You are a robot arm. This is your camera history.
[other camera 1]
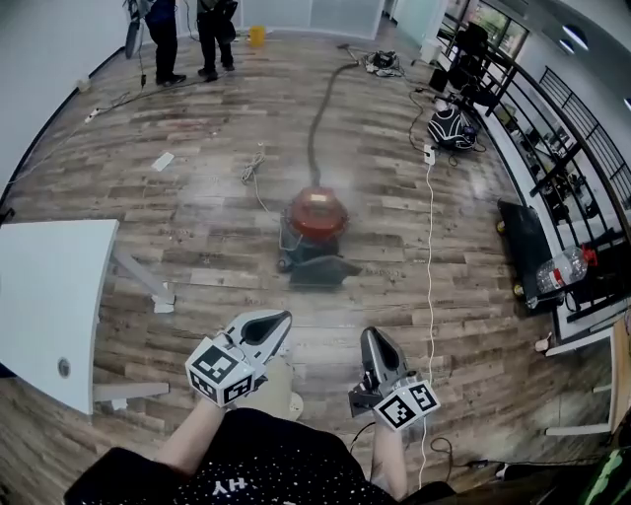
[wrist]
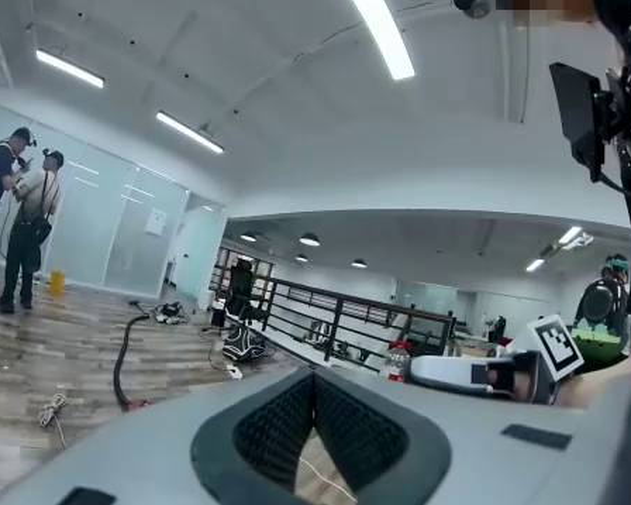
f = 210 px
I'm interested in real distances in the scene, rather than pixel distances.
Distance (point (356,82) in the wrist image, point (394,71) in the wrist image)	1.35 m
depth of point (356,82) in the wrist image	2.51 m
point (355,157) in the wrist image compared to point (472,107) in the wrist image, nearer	point (472,107) in the wrist image
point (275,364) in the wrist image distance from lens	2.27 m
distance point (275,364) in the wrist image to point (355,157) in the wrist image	3.10 m
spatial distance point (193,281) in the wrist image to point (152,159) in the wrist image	2.87 m
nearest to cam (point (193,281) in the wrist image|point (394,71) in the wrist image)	point (394,71) in the wrist image
